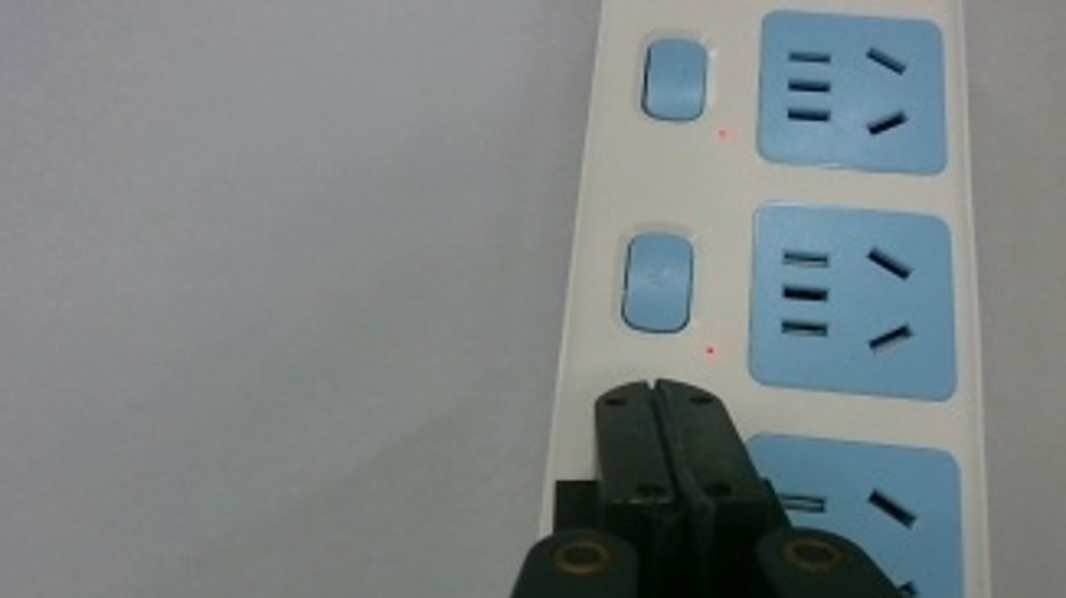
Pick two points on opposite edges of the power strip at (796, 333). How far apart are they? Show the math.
Actual size ~ 6.9 cm
Edge pixels: (567, 333), (976, 333)
Size in pixels = 976 - 567 = 409 px
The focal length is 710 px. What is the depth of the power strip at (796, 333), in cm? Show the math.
Depth = focal length * actual size / size in pixels = 710 * 6.9 / 409 = 12.0 cm
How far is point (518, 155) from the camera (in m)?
0.165
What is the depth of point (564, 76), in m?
0.171
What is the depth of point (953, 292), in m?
0.122
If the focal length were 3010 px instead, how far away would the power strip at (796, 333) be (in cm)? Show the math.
Depth = focal length * actual size / size in pixels = 3010 * 6.9 / 409 = 50.8 cm
